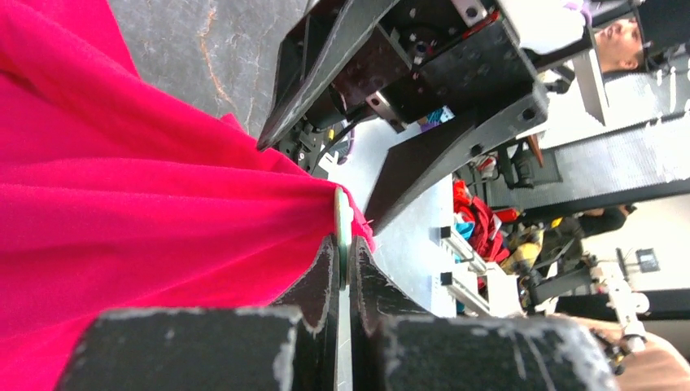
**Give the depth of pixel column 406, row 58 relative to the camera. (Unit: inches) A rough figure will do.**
approximately 8 in

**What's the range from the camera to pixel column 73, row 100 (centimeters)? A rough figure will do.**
approximately 24 cm

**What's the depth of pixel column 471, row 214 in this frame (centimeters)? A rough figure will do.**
approximately 125 cm

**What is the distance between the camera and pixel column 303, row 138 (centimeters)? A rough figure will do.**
approximately 48 cm

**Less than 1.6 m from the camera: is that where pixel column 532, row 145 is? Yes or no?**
no

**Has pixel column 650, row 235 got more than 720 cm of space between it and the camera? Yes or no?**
no

